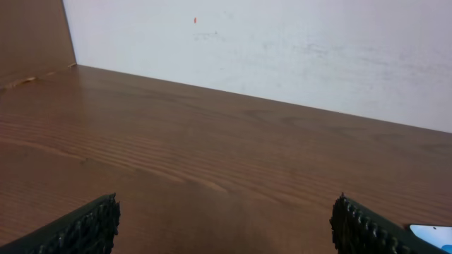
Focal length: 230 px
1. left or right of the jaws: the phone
Right.
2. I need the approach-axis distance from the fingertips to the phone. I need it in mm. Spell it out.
One hundred twenty-nine millimetres.
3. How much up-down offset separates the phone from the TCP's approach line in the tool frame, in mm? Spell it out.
Down: one hundred seventy-eight millimetres.
